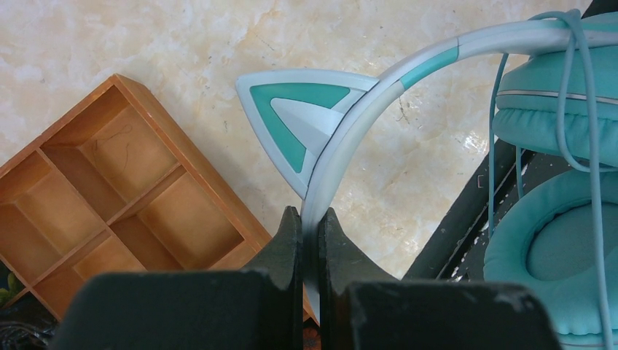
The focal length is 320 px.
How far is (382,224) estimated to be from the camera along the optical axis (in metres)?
0.31

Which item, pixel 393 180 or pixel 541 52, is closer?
pixel 541 52

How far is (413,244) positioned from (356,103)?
23.8cm

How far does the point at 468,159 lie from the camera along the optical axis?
0.31 m

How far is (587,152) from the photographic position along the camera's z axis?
10.8 cm

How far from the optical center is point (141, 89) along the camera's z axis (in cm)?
27.8

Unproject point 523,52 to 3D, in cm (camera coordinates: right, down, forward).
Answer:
(7.6, -4.5, 11.3)

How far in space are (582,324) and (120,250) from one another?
346 mm

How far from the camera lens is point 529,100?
0.12m

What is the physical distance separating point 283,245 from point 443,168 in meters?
0.26

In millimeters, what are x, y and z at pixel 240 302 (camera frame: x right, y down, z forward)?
(-8, 13, 32)

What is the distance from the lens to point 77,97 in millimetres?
297

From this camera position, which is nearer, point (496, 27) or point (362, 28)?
point (496, 27)

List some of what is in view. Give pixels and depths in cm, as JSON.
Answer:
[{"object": "pale headband", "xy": [380, 87], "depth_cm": 11.2}, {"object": "wooden tray", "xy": [132, 176], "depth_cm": 30.0}]

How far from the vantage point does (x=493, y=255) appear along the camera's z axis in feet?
0.54

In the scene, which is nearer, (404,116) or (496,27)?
(496,27)

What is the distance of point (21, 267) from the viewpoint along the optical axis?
0.26 m

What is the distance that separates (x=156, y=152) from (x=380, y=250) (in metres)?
0.24
